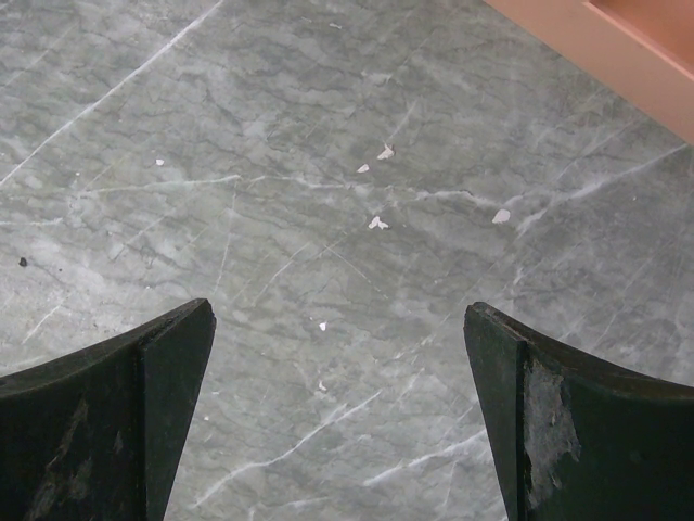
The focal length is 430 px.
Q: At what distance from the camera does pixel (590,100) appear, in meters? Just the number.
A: 0.250
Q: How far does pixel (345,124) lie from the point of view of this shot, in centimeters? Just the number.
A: 24.7
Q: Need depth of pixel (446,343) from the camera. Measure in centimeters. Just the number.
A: 25.3
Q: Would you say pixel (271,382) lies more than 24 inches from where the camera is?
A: no
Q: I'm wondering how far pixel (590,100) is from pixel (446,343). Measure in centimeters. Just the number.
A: 16.7
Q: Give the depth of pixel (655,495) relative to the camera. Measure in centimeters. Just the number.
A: 6.4
